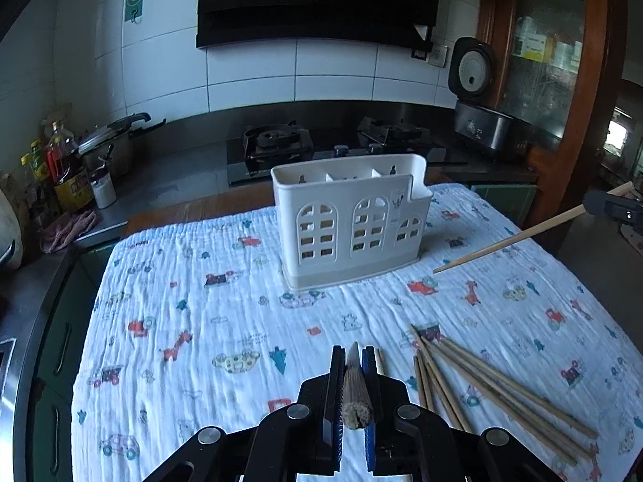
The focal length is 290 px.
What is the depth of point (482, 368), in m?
0.286
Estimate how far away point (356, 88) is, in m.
0.981
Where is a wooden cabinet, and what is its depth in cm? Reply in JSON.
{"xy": [561, 98], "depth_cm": 75.6}
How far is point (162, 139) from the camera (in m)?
0.778
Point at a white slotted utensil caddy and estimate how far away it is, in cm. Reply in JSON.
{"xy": [351, 229], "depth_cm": 32.3}
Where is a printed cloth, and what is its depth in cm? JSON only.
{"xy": [188, 317], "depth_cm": 31.1}
